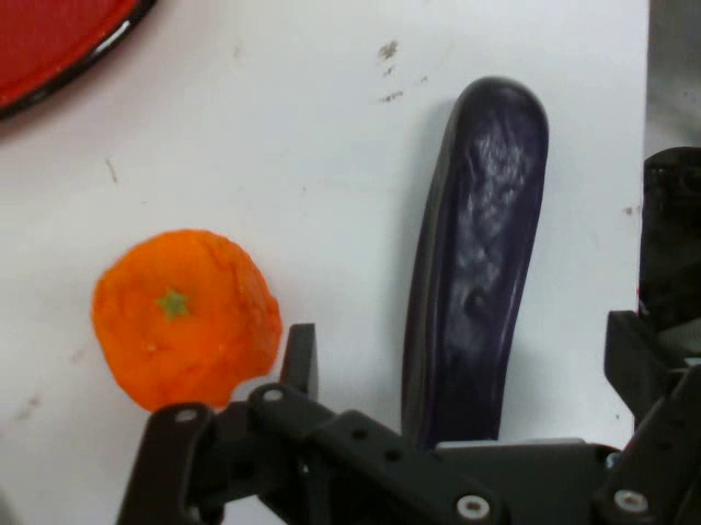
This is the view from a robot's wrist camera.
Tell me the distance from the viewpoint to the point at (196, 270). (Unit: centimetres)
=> approx. 20.5 centimetres
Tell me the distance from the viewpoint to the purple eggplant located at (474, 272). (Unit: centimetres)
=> approx. 22.8 centimetres
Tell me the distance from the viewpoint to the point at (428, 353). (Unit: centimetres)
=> approx. 22.4 centimetres
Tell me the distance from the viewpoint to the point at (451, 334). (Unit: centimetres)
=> approx. 22.4 centimetres
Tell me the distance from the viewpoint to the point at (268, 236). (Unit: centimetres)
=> approx. 25.8 centimetres
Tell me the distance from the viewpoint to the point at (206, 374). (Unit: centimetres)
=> approx. 20.4 centimetres
